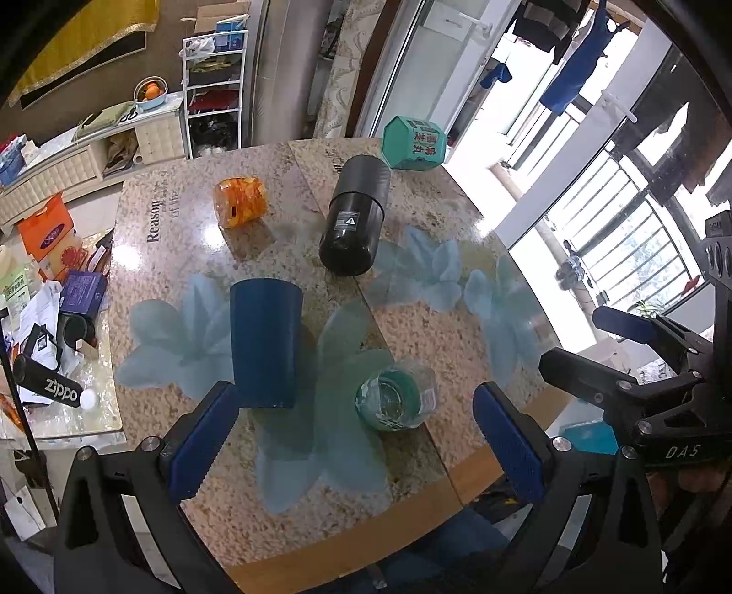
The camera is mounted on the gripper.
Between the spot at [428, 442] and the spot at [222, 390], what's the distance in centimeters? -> 25.5cm
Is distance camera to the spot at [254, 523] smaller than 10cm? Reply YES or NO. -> NO
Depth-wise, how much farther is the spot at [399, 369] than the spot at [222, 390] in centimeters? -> 16.0cm
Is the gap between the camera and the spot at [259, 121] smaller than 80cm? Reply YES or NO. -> NO
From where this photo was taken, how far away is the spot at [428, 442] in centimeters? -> 28.1cm
